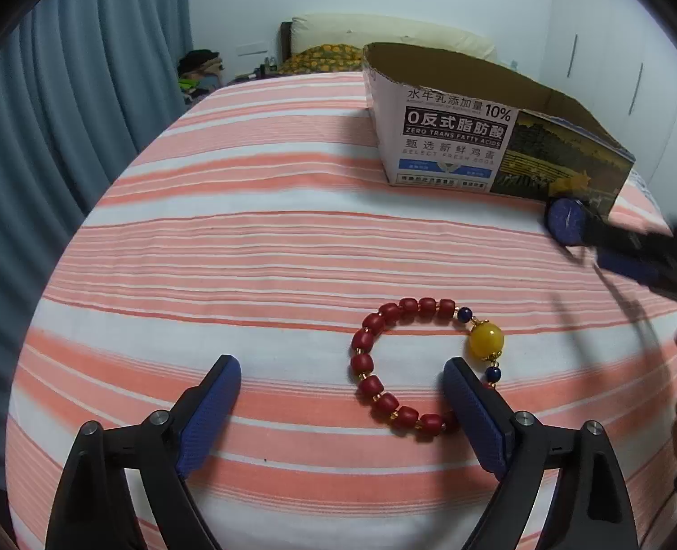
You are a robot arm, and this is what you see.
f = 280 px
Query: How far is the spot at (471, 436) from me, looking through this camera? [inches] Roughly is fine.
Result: The spot at (471, 436) sits about 3 in away.
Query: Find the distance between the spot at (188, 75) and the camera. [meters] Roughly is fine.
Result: About 1.48 m from the camera.
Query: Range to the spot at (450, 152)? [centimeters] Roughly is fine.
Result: It's roughly 17 cm from the lens.
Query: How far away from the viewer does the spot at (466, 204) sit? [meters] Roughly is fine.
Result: Close to 0.19 m.
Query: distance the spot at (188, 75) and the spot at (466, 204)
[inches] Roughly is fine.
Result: roughly 92 in
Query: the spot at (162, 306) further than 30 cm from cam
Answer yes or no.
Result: No
